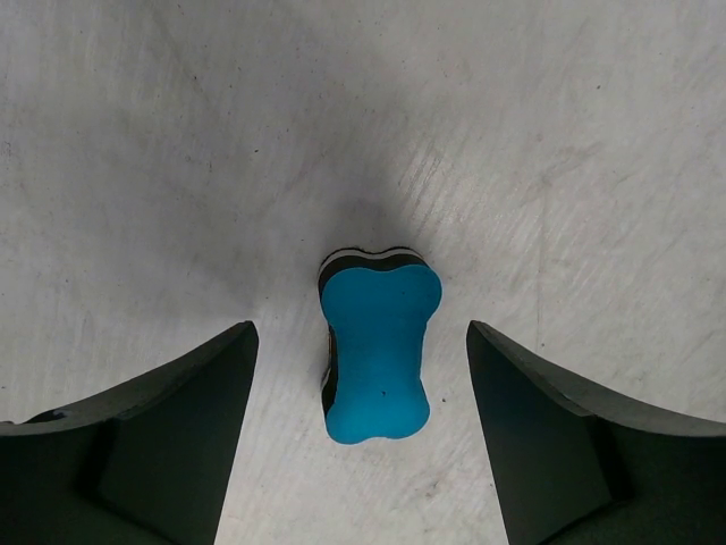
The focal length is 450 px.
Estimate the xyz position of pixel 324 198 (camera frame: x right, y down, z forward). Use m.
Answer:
(-0.013, -0.026, 0.142)

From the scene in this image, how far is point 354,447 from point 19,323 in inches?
5.21

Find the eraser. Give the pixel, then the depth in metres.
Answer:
[380,358], 0.151 metres

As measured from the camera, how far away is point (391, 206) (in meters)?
0.15

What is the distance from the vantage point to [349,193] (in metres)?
0.14

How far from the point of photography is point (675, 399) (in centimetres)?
21.4

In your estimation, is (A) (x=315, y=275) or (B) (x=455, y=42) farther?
(A) (x=315, y=275)

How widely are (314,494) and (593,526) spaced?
154 millimetres

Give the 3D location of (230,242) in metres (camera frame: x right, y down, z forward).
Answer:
(-0.043, -0.012, 0.143)

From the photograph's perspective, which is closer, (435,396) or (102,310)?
(102,310)

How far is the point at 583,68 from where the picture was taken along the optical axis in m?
0.14

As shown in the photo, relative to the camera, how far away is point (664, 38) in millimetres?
138

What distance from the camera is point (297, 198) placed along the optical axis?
140 mm

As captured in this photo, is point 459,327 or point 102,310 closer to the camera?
point 102,310

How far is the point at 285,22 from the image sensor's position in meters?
0.12

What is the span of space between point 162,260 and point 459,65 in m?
0.11

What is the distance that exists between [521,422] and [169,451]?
0.244 feet

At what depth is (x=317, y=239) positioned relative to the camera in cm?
14.7
